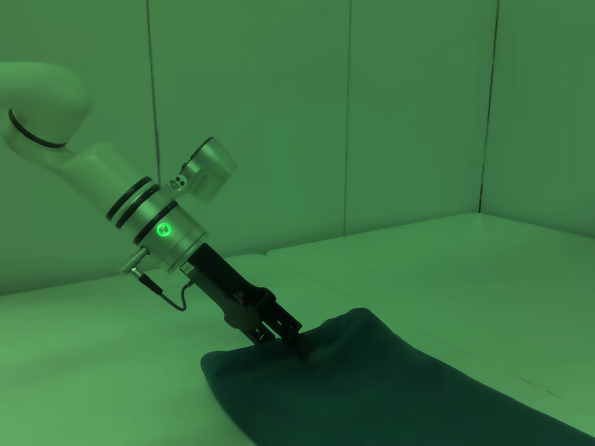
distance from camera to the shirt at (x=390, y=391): 574 millimetres
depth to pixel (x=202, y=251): 593 millimetres
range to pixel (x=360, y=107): 1087 millimetres
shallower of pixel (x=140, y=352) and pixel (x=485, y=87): pixel (x=140, y=352)
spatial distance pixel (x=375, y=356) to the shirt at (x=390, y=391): 75 millimetres
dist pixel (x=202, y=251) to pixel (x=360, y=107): 596 millimetres
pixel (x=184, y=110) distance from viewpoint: 918 millimetres
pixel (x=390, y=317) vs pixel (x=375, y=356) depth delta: 106 millimetres
